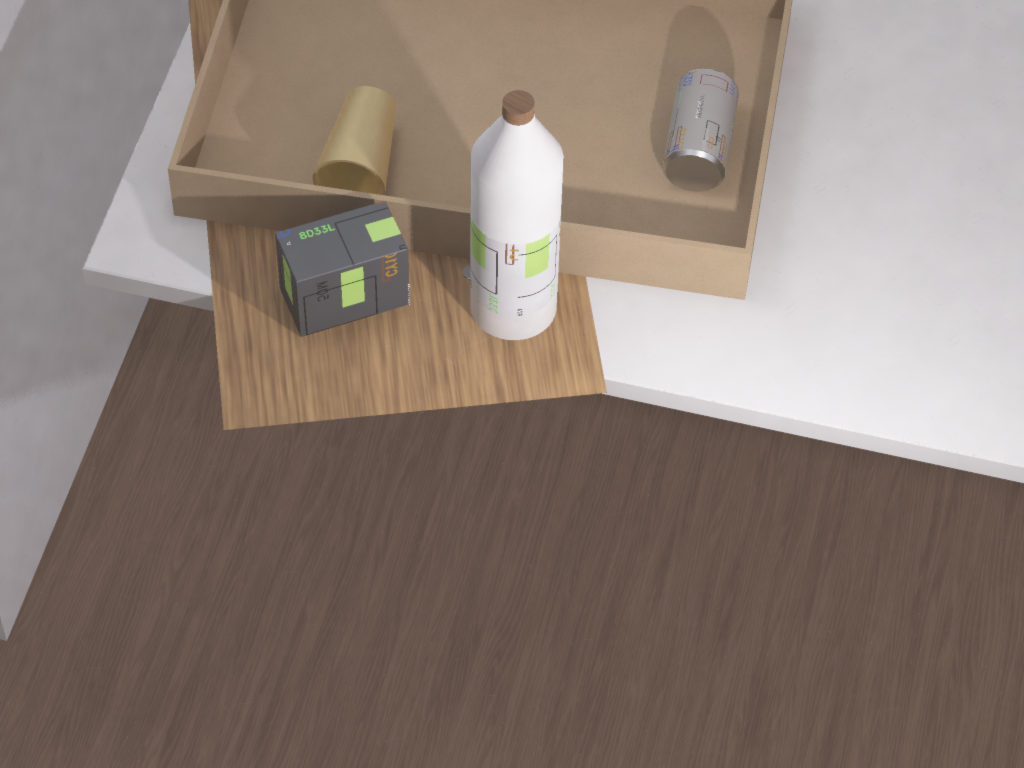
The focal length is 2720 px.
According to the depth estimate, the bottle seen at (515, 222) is 2.59 m from the camera.
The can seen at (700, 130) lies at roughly 2.82 m from the camera.
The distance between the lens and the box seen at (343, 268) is 2.68 m.
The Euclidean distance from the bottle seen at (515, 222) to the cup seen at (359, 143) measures 0.27 m.
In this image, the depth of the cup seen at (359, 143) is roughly 2.80 m.
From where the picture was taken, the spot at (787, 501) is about 3.63 m away.
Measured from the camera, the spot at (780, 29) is 3.00 m away.
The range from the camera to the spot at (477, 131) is 2.90 m.
